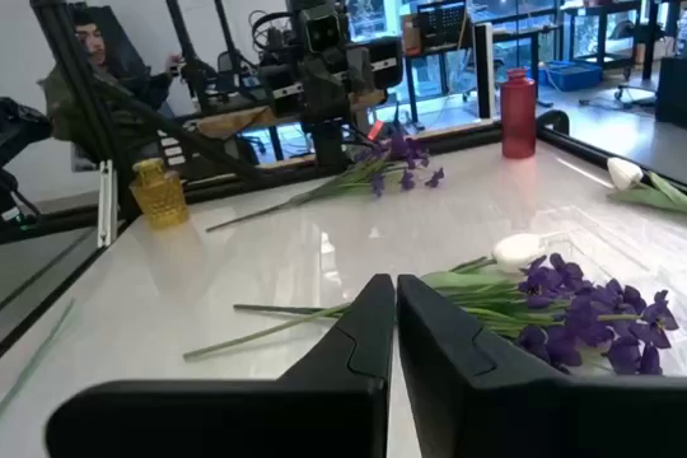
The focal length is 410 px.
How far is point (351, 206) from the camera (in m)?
0.606
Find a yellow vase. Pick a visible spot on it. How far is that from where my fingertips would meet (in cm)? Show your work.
Where the fingertips would meet: at (405, 297), depth ≈ 10.9 cm
Yellow vase: at (157, 190), depth ≈ 62.2 cm
Ahead = object depth - fingertip depth = 62.2 - 10.9 = 51.3 cm
Right of the fingertips ≈ -32.6 cm
Down from the fingertips ≈ -7.4 cm
Distance = sqrt(ahead^2 + right^2 + down^2) = sqrt(51.3^2 + (-32.6)^2 + (-7.4)^2) = 61.2 cm
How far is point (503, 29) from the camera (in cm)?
404.3
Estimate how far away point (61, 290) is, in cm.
51.4
